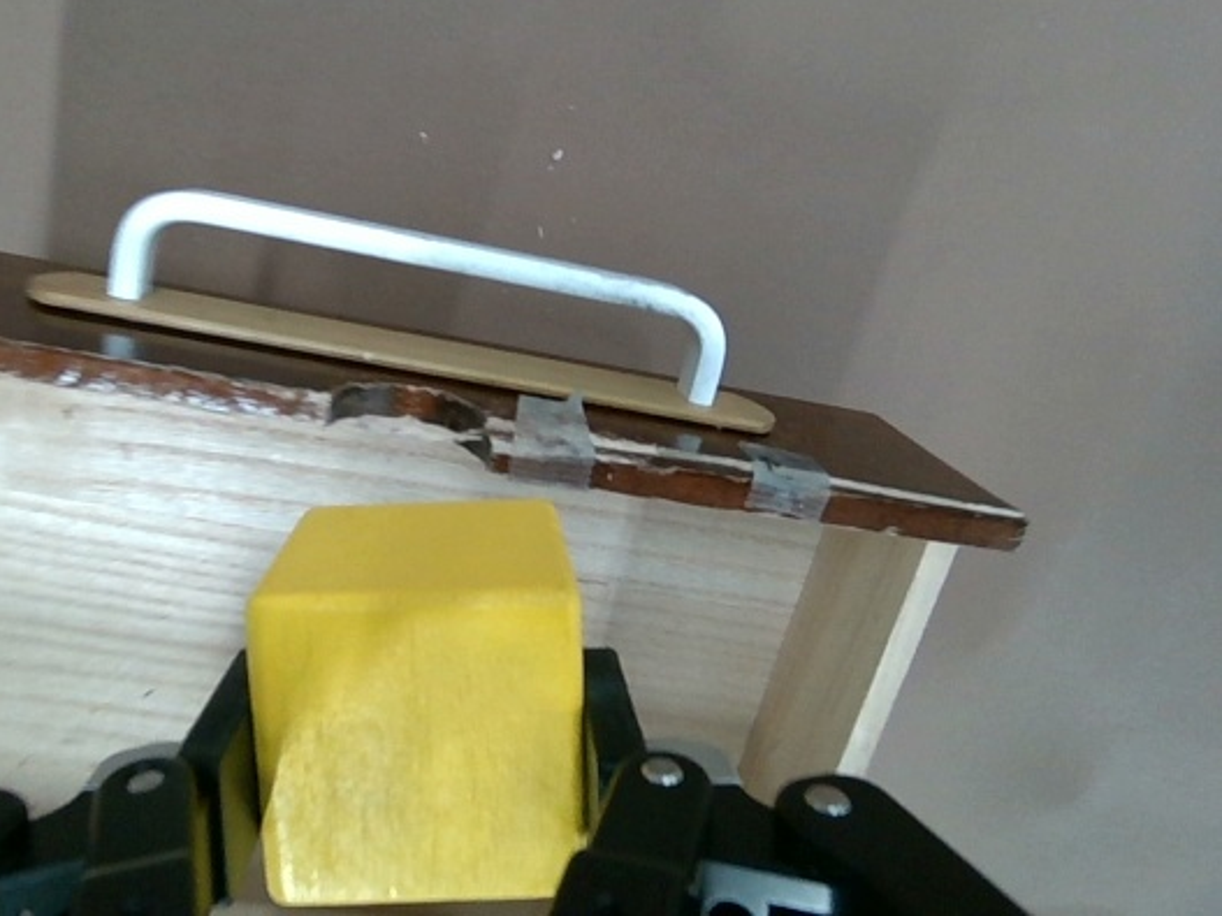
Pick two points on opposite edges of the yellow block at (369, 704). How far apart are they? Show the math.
Real size ≈ 4.9 cm
Opposite edges: (250, 708), (582, 697)
Size in pixels = √((582 − 250)² + (708 − 697)²) = 332 px
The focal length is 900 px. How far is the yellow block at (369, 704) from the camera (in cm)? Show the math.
Distance from the camera = focal length × real size ÷ size in pixels = 900 × 4.9 ÷ 332 = 13.3 cm
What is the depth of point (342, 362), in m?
0.234
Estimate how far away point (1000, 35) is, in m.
0.365
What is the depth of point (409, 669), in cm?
13.1
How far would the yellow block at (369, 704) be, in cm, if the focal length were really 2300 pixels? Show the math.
Distance from the camera = focal length × real size ÷ size in pixels = 2300 × 4.9 ÷ 332 = 33.9 cm
